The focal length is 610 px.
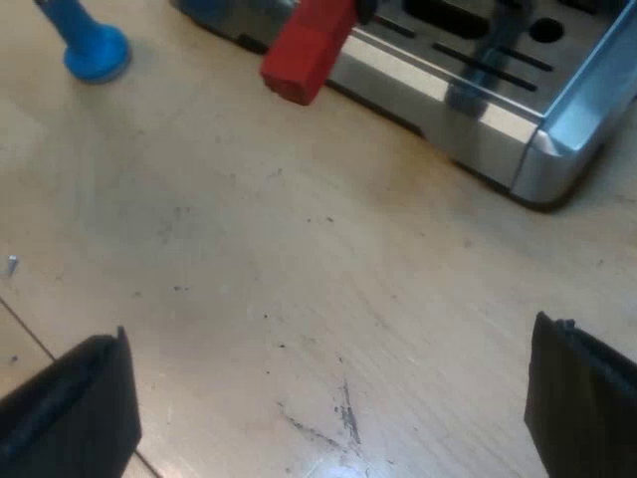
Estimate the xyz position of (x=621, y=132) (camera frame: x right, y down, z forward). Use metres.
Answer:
(0.177, -0.070, 0.369)

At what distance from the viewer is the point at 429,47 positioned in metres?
0.35

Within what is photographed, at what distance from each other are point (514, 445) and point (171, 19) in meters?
0.40

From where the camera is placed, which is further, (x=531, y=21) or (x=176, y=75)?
(x=176, y=75)

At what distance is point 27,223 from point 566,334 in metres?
0.41

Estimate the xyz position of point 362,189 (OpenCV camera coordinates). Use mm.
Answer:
(23, -38, 386)

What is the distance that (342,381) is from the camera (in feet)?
1.10

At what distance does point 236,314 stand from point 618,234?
22.3cm

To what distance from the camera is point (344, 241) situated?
37.2cm

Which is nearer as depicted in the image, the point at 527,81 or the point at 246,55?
the point at 527,81

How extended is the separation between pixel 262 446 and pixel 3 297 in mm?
207

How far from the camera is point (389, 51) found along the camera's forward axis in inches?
14.14

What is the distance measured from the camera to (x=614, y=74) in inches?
12.73

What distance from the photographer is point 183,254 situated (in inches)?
15.40

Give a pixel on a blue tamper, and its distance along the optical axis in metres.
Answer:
(93, 42), 0.450 metres

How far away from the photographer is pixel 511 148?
1.072 ft

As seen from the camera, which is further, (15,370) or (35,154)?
(35,154)

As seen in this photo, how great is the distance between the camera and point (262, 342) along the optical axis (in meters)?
0.35

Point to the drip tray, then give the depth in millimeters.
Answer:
(468, 91), 333 millimeters
